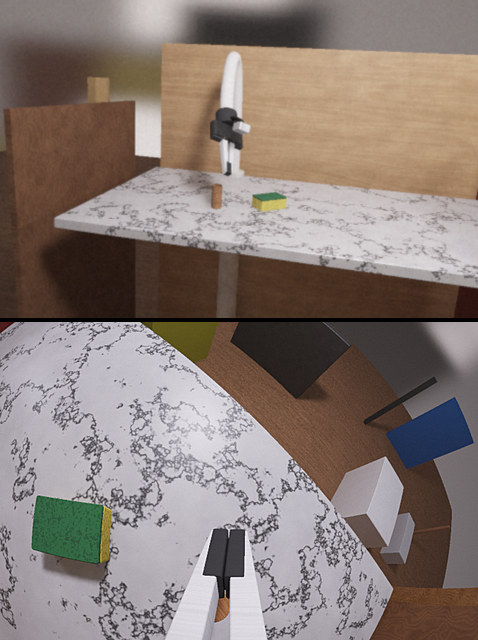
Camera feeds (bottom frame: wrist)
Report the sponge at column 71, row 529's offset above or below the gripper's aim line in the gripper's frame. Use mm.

down: 18 mm

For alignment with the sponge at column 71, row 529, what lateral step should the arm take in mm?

left: 171 mm

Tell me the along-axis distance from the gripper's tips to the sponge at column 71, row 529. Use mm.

18 mm

